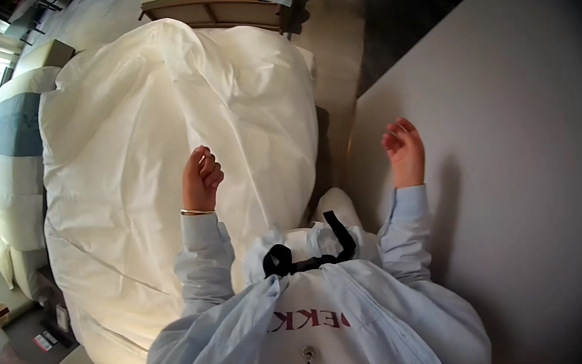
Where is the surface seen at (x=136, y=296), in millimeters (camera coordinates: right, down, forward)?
(-655, 478, 742)

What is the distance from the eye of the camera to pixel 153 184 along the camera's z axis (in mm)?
675

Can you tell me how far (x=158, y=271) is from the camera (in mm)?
739

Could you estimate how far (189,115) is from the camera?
0.662 metres

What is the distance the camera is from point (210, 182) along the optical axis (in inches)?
15.26

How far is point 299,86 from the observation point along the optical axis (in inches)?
24.02

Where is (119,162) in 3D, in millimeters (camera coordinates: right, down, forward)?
(-615, -78, 673)

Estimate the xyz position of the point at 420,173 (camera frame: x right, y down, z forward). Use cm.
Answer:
(22.6, -1.8, 36.3)

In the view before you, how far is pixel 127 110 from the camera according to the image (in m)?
0.658

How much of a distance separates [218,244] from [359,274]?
0.233 metres

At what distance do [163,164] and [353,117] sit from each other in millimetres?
1091

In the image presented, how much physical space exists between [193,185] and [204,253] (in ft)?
0.365

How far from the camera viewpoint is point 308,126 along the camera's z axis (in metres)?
0.666

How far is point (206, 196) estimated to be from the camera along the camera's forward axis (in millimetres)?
377

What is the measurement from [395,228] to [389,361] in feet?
0.836

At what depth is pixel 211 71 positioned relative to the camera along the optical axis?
58.1 centimetres

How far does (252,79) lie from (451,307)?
0.633 m
